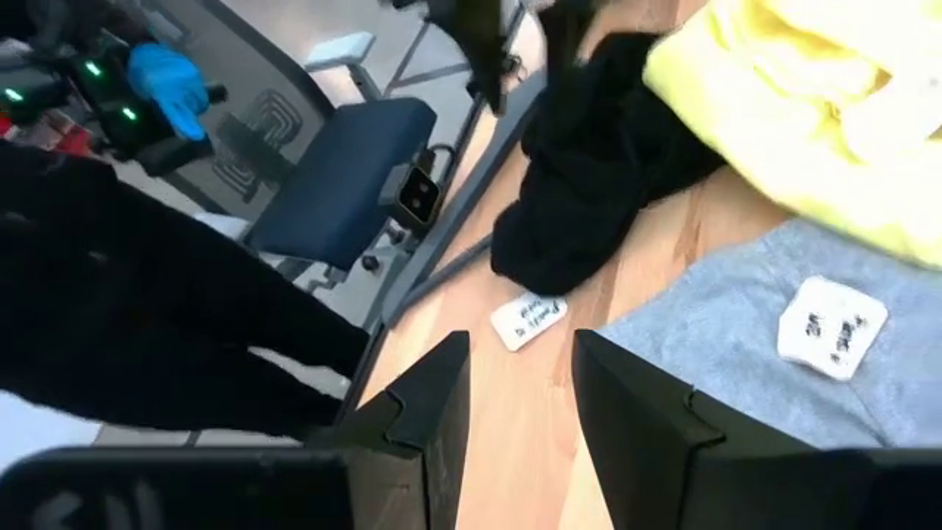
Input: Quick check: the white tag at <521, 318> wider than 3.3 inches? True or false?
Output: false
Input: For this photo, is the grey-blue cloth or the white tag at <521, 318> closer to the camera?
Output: grey-blue cloth
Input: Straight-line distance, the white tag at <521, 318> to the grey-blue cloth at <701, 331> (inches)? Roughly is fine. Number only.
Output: 5
